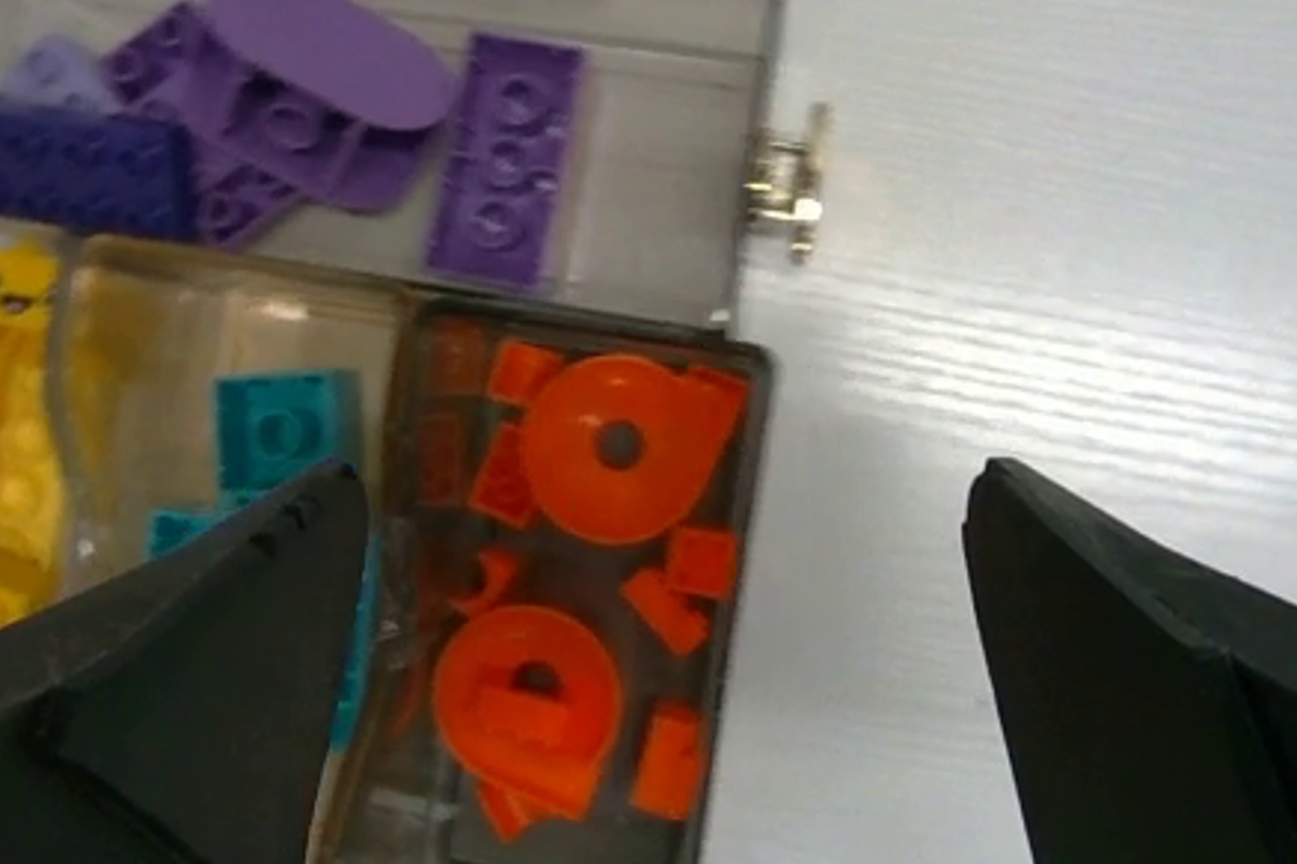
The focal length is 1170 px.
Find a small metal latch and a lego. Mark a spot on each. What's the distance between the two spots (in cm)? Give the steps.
Small metal latch: pixel (787, 164), depth ≈ 27.8 cm
Lego: pixel (503, 170), depth ≈ 30.2 cm
Difference across the image ≈ 7.1 cm
Depth difference = 30.2 − 27.8 = 2.4 cm
Distance = √(difference across the image² + depth difference²) = √(7.1² + 2.4²) = 7.5 cm
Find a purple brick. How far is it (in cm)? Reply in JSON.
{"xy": [60, 75], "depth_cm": 31.2}
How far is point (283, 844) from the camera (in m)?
0.117
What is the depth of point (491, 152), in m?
0.301
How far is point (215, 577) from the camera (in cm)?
10.2
